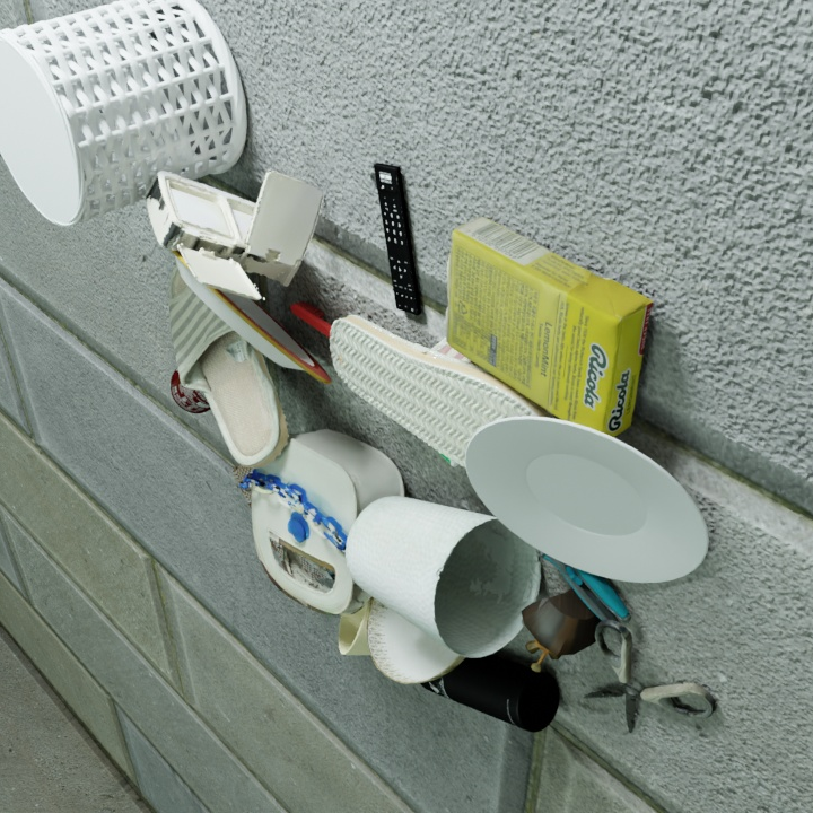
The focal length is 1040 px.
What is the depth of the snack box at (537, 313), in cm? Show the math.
Edges: (448, 281), (641, 375)
Real size ≈ 16.8 cm
Size in the image = √((641 - 448)² + (375 - 281)²) = 215 px
Depth = focal length × real size / size in the image = 1040 × 16.8 / 215 = 81.3 cm
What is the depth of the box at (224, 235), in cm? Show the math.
Edges: (146, 204), (321, 204)
Real size ≈ 16.2 cm
Size in the image = 321 - 146 = 175 px
Depth = focal length × real size / size in the image = 1040 × 16.2 / 175 = 96.3 cm
